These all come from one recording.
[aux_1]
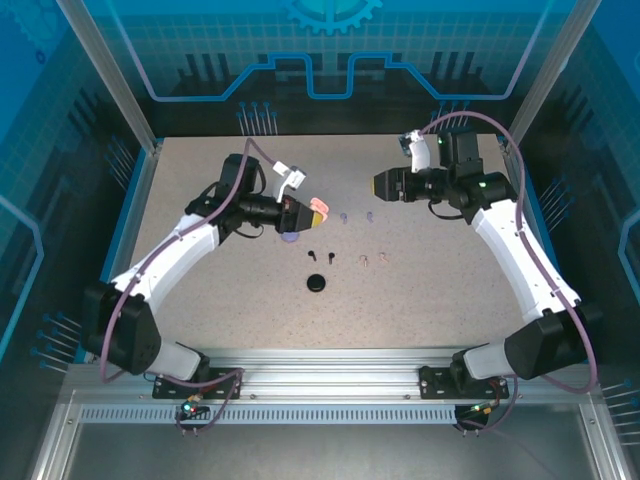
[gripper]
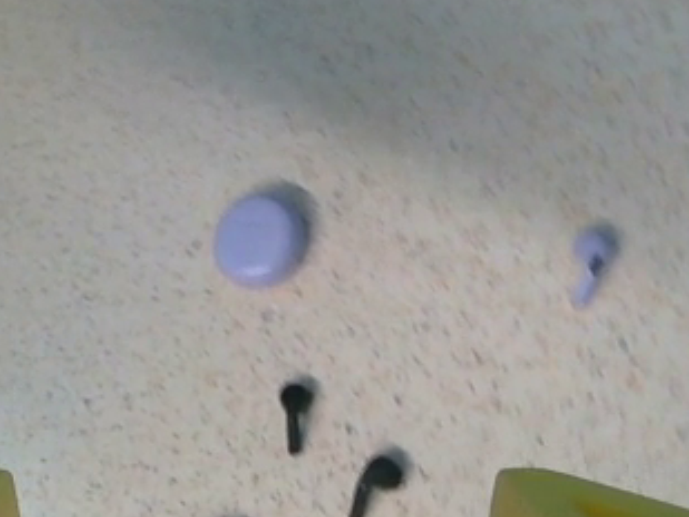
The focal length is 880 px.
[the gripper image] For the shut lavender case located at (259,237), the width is 4.8 cm.
